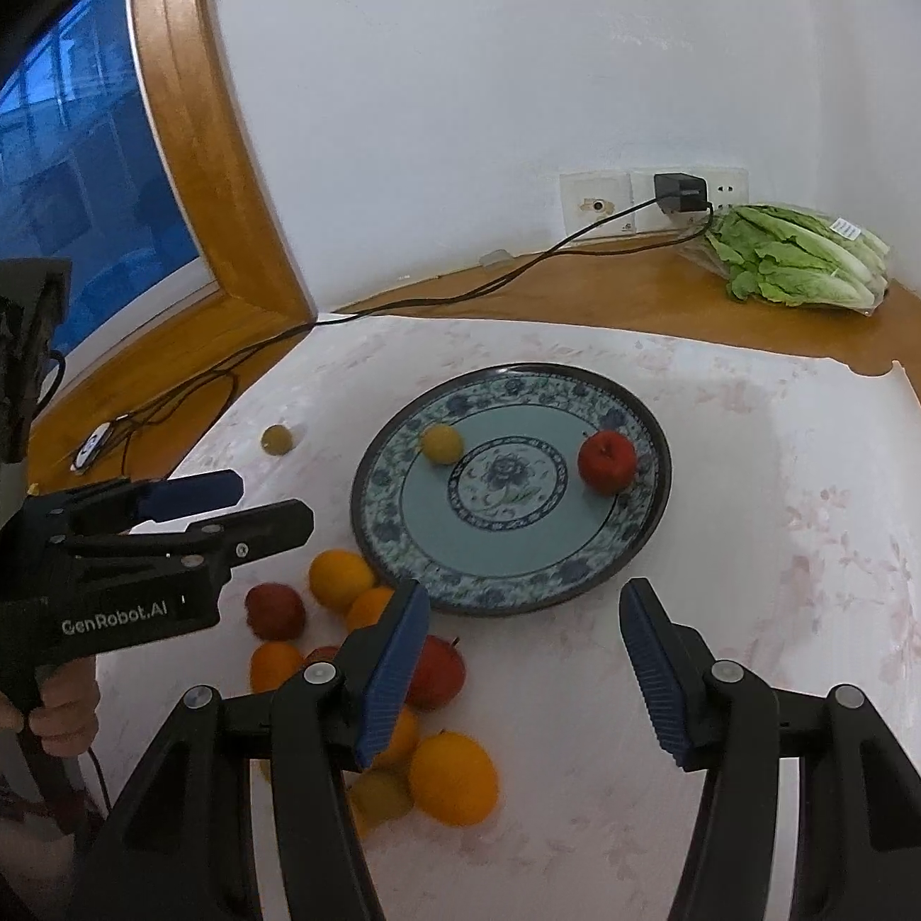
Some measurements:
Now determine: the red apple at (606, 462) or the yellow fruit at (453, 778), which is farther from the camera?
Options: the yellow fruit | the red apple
the red apple
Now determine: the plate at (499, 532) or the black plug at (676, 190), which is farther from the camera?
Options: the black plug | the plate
the black plug
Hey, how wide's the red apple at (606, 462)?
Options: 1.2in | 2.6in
1.2in
